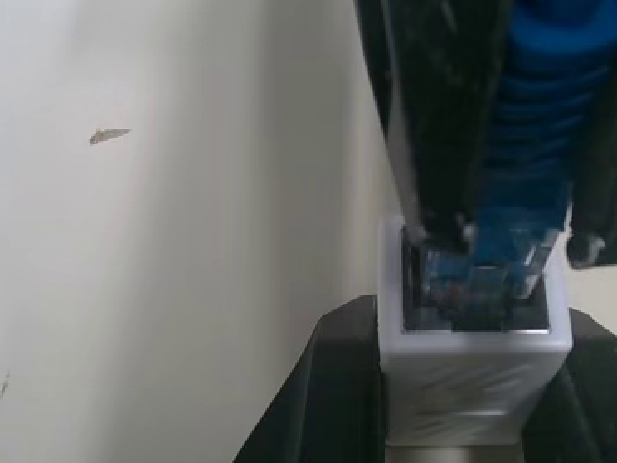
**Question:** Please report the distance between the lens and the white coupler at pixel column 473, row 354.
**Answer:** About 2.7 in

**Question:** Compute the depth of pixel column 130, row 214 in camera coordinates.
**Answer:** About 4.7 in

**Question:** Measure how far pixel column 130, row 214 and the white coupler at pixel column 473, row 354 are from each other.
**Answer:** About 2.9 in

